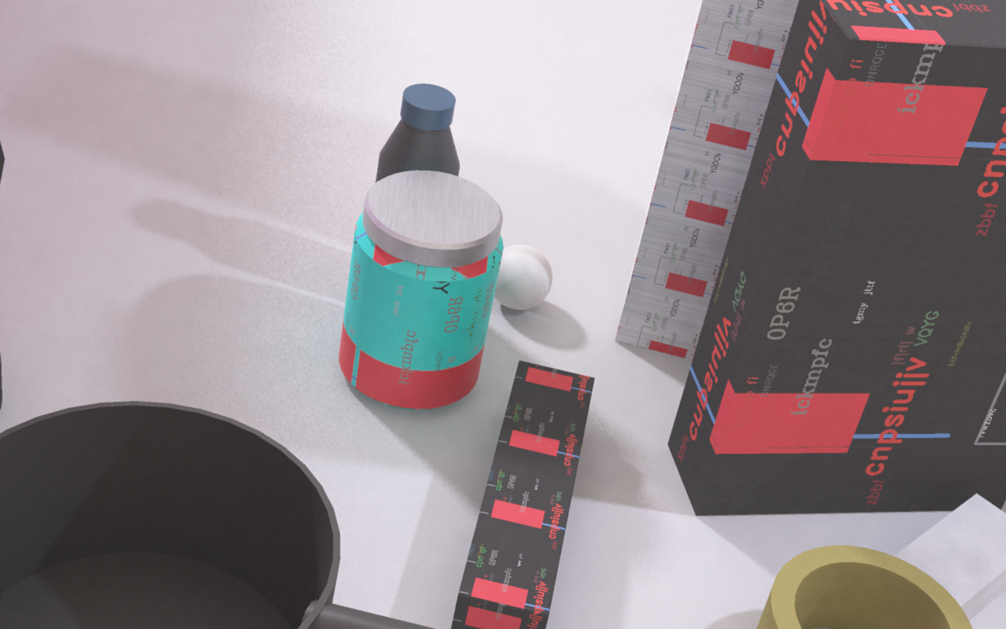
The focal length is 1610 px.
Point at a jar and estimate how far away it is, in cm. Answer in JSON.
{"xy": [420, 289], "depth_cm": 84.3}
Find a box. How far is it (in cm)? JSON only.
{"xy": [526, 502], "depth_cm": 80.0}
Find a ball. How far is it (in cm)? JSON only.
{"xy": [523, 277], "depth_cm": 96.6}
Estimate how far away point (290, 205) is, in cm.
104.4
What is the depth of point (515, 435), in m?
0.839
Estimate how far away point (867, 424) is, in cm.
84.9
